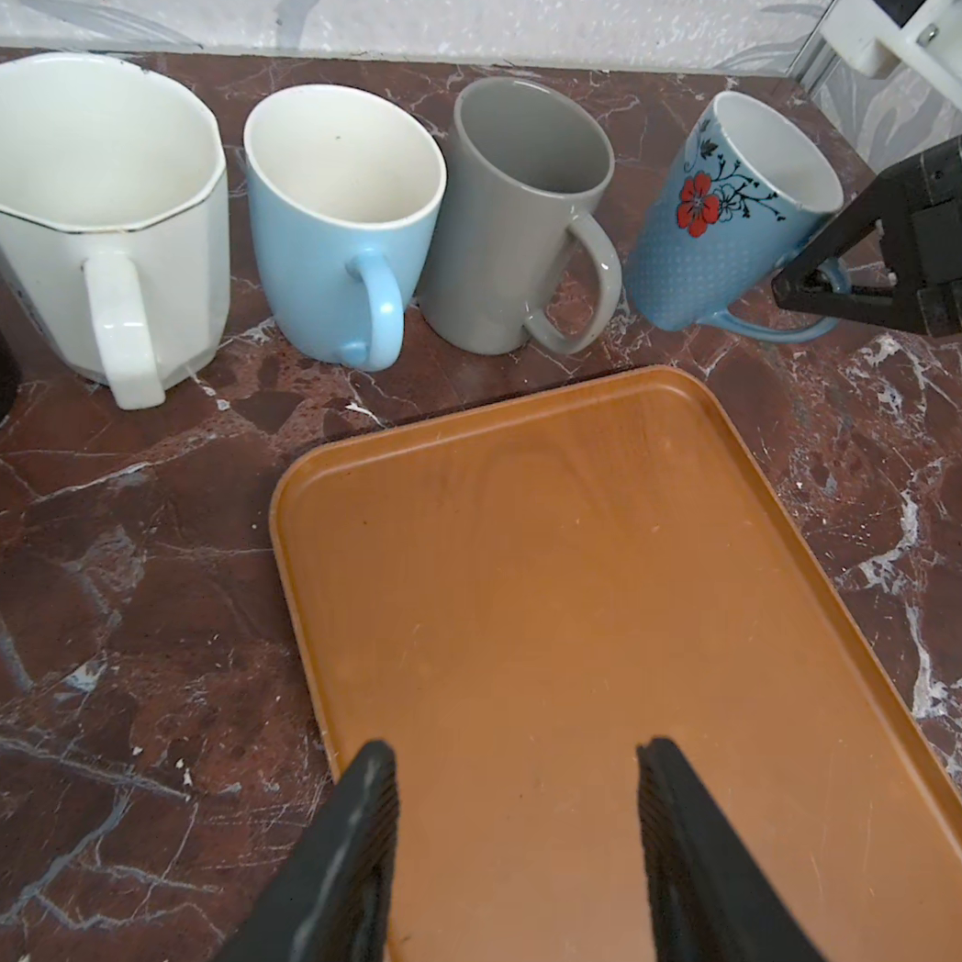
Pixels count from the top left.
Which way would you flick the white mug at (78, 147), left or right from the camera's view, to shrink its gap to the light blue mug at (348, 174)?
Right.

From the camera's angle, does the light blue mug at (348, 174) head right if it's pushed at the white mug at (78, 147)?
No.

